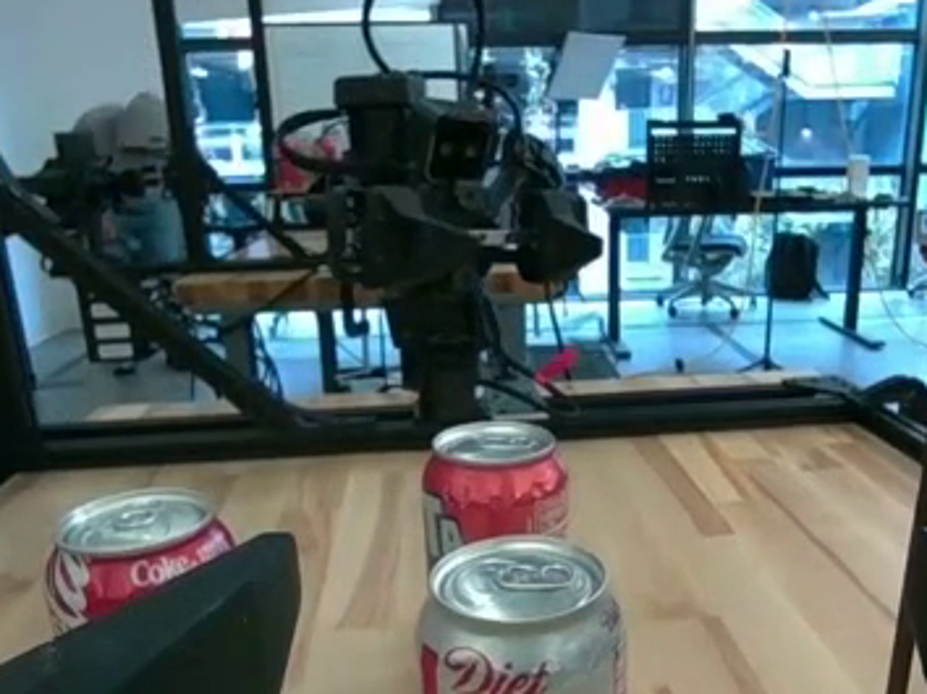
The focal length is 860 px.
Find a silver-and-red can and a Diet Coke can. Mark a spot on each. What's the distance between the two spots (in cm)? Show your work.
Silver-and-red can: pixel (498, 488), depth ≈ 35.5 cm
Diet Coke can: pixel (522, 621), depth ≈ 23.4 cm
Offset in the image plane ≈ 3.2 cm
Depth offset = 35.5 - 23.4 = 12.1 cm
Straight-line distance = √(offset in the image plane² + depth offset²) = √(3.2² + 12.1²) = 12.5 cm
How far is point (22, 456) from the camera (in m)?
0.695
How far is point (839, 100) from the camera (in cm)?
380.1
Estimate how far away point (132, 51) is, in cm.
351.8
